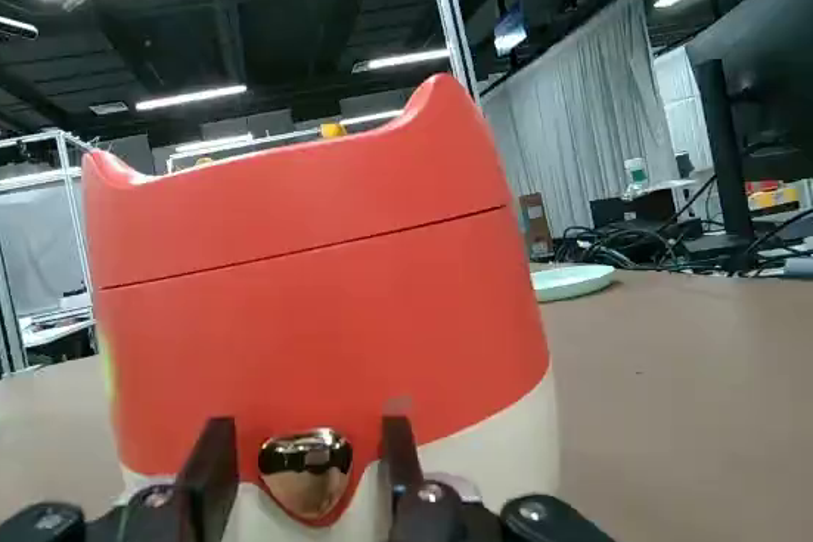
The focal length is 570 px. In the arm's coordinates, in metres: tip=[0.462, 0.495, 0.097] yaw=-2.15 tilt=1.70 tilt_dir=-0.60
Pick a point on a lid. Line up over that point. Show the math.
Lid: pixel (289, 191)
Going straight down, the gripper lands at: (311, 439)
Gap right in the image ≈ 0.007 m, ignoring height (the point only appears left of the landing spot because of the viewpoint)
Gap up in the image ≈ 0.002 m
Image right, in the arm's axes = (cos(yaw), sin(yaw)) = (cos(-2.15), sin(-2.15)) = (-0.547, -0.837)
Image up, in the arm's axes = (-sin(yaw), cos(yaw)) = (0.837, -0.547)
Move = gap right * image right + gap up * image up = 0.007 * (-0.547, -0.837) + 0.002 * (0.837, -0.547) = (-0.002, -0.007) m
Target = tip + move = (0.462, 0.495) + (-0.002, -0.007) = (0.460, 0.488) m
Distance to move = sqrt((-0.002)^2 + (-0.007)^2) = 0.007 m
Lined up to begin with (within 0.02 m)? 0.007 < 0.02, so yes
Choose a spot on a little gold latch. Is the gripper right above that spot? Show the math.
Little gold latch: pixel (307, 462)
Going straight down, the gripper lands at: (311, 439)
Gap right in the image ≈ -0.002 m
Gap up in the image ≈ -0.005 m
Image right, in the arm's axes = (cos(yaw), sin(yaw)) = (cos(-2.15), sin(-2.15)) = (-0.547, -0.837)
Image up, in the arm's axes = (-sin(yaw), cos(yaw)) = (0.837, -0.547)
Move = gap right * image right + gap up * image up = -0.002 * (-0.547, -0.837) + (-0.005) * (0.837, -0.547) = (-0.003, 0.004) m
Target = tip + move = (0.462, 0.495) + (-0.003, 0.004) = (0.459, 0.499) m
Distance to move = sqrt((-0.003)^2 + 0.004^2) = 0.005 m
Lined up (within 0.02 m)? 0.005 < 0.02, so yes
